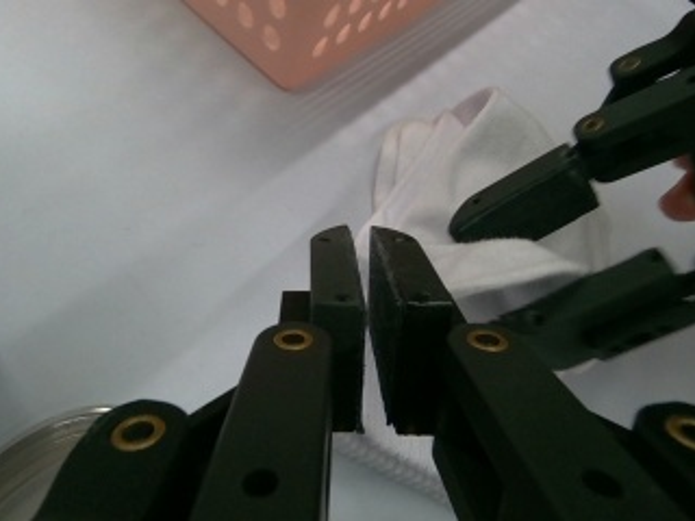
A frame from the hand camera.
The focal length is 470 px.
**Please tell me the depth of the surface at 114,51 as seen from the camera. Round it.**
That's 7 in.

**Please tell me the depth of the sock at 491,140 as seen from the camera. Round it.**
That's 7 in.

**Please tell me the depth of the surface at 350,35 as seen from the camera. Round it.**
That's 8 in.

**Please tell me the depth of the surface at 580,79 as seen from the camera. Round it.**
That's 11 in.

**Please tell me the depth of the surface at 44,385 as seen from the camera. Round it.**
That's 5 in.

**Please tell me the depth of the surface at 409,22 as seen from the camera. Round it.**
That's 10 in.

